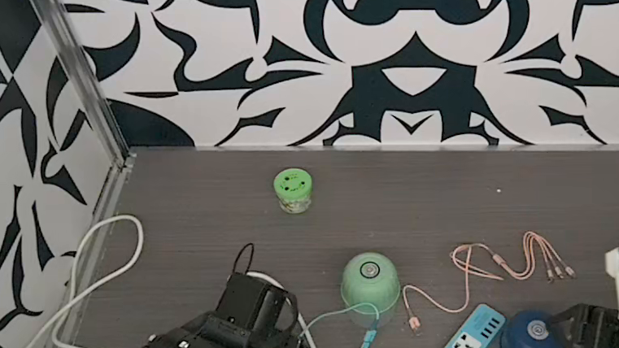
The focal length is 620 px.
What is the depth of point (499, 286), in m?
1.017
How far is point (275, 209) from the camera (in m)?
1.116
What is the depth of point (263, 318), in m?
0.642
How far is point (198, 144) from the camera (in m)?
1.259
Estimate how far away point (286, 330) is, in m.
0.696
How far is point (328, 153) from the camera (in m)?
1.254
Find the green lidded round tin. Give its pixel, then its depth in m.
(294, 188), 1.099 m
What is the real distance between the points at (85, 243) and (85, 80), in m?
0.293
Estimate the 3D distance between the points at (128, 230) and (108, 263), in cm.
6.4
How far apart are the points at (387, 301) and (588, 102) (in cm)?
59.4
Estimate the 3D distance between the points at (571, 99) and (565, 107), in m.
0.024
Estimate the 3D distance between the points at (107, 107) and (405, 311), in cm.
68.9
